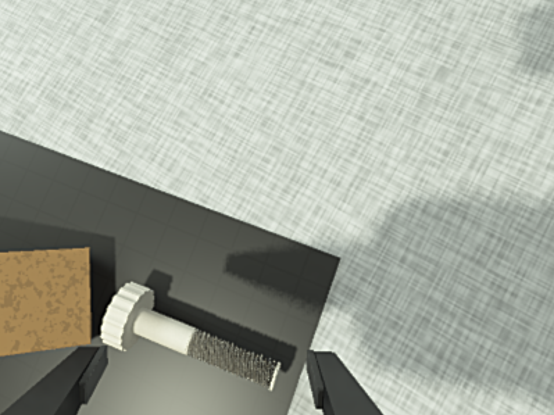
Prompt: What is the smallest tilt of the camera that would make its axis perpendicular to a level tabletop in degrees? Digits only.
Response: 11

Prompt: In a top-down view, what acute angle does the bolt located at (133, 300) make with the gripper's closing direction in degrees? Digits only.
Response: 18

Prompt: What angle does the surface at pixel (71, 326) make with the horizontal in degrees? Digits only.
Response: 32

